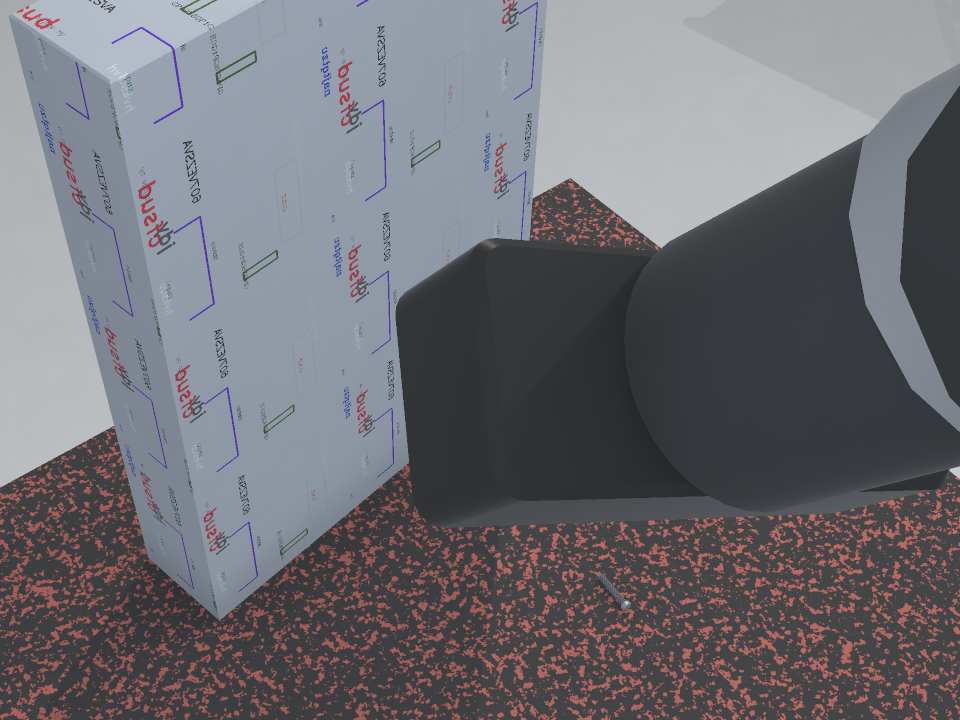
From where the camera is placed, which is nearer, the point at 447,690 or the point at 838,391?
the point at 838,391

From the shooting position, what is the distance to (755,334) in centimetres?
28.1

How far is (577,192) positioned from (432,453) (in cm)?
53.1

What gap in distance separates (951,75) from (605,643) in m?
0.42

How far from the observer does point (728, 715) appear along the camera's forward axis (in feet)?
2.00

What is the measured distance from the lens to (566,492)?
1.006 feet

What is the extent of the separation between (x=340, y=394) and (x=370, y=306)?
0.04 meters

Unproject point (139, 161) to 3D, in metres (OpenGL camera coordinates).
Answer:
(-0.106, 0.062, -0.441)

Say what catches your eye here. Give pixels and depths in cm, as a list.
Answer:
- box (270,238): 51.3 cm

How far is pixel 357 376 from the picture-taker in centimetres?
61.4

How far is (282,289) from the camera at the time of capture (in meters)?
0.54

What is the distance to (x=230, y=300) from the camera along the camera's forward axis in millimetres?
515

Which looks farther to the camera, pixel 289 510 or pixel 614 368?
pixel 289 510

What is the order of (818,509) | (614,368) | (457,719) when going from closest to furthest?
(614,368) → (818,509) → (457,719)

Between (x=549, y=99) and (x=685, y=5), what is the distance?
1.112ft

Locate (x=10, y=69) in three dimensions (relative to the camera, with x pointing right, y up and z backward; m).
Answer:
(-0.699, 0.433, -2.102)

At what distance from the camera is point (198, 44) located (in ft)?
1.42

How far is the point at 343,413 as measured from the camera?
2.038ft
